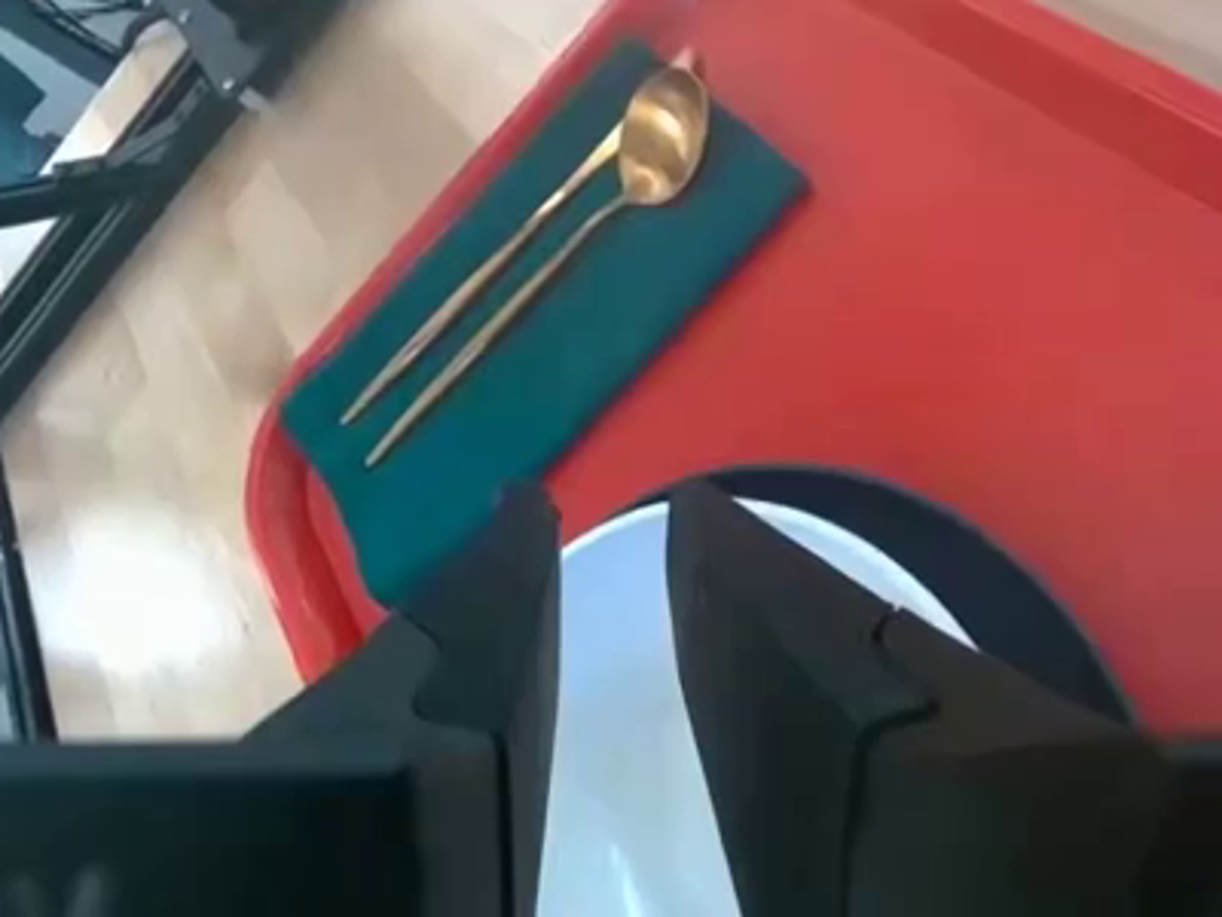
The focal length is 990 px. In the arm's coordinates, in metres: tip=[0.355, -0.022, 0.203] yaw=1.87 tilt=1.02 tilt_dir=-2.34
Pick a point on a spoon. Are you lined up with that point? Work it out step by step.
Spoon: at (636, 148)
Where the gripper would land if lowered vertically: (1066, 728)
Offset right in the picture ≈ -0.102 m
Offset up in the picture ≈ 0.228 m
Picture right, in the arm's axes = (cos(yaw), sin(yaw)) = (cos(1.87), sin(1.87)) = (-0.295, 0.956)
Picture up, in the arm's axes = (-sin(yaw), cos(yaw)) = (-0.956, -0.295)
Move = offset right × picture right + offset up × picture up = -0.102 × (-0.295, 0.956) + 0.228 × (-0.956, -0.295) = (-0.188, -0.165) m
New position = tip + move = (0.355, -0.022) + (-0.188, -0.165) = (0.167, -0.187) m
Length of the move = √((-0.188)² + (-0.165)²) = 0.250 m
Lined up (within 0.02 m)? 0.250 ≥ 0.02, so no
